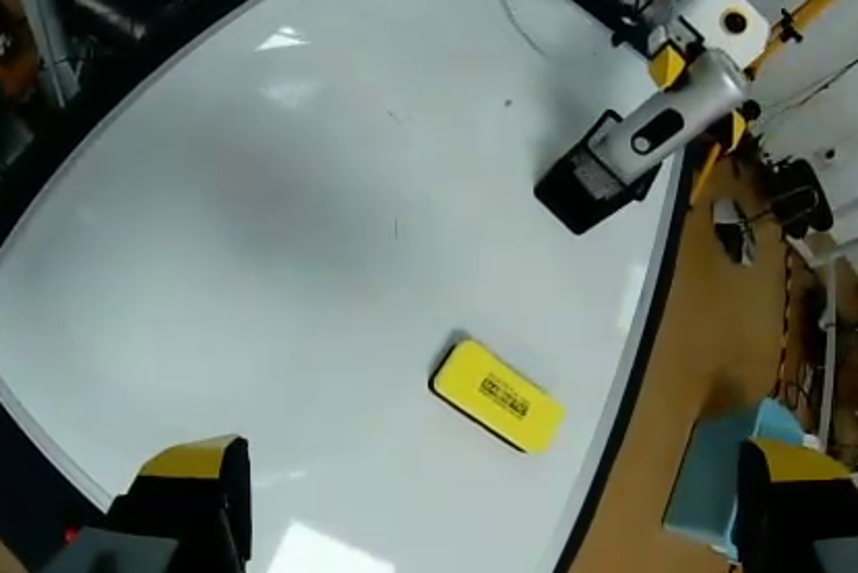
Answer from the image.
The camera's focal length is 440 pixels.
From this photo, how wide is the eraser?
5.3 cm
